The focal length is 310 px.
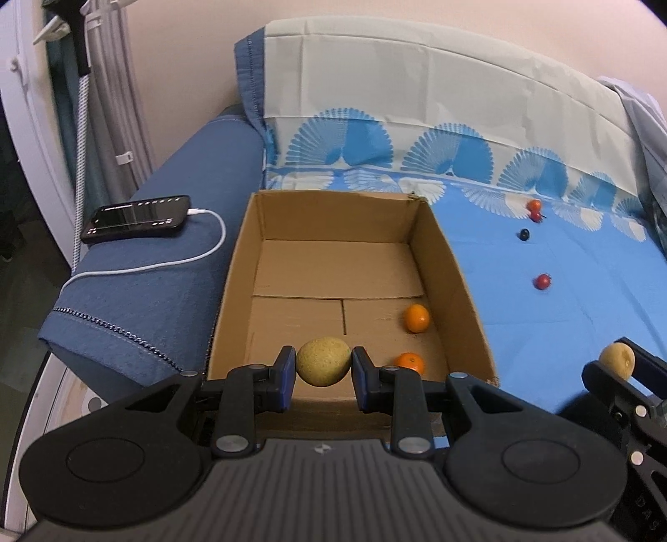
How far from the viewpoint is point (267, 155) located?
743mm

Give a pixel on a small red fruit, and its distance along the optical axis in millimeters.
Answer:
(542,282), 513 millimeters

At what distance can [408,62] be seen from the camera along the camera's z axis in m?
0.60

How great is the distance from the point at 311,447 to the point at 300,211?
473 mm

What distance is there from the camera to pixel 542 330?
0.45 m

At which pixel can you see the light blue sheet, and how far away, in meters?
[563,325], 0.453 meters

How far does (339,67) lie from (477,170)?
463 mm

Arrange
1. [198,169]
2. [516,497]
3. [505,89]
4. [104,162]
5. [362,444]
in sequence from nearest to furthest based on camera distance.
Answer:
[516,497]
[362,444]
[198,169]
[505,89]
[104,162]

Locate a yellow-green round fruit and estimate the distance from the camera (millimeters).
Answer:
(323,361), 132 millimeters

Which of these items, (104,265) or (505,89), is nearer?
(104,265)

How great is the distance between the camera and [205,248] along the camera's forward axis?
36.9 centimetres

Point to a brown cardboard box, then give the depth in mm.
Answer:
(457, 288), 371 mm

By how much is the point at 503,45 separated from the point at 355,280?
76.3 cm

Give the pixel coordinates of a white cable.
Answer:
(167,261)

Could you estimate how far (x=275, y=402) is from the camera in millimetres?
97

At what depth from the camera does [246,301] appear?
1.375 feet

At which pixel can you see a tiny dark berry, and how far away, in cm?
(524, 234), 61.5 cm

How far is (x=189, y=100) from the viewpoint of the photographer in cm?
82.4

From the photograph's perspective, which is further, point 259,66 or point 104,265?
point 259,66

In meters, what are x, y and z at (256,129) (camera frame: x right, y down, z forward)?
(-0.173, -0.372, 0.697)

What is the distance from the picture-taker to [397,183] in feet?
2.49

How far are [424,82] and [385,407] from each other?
2.579ft

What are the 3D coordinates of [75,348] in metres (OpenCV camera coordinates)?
(-0.252, 0.071, 0.231)
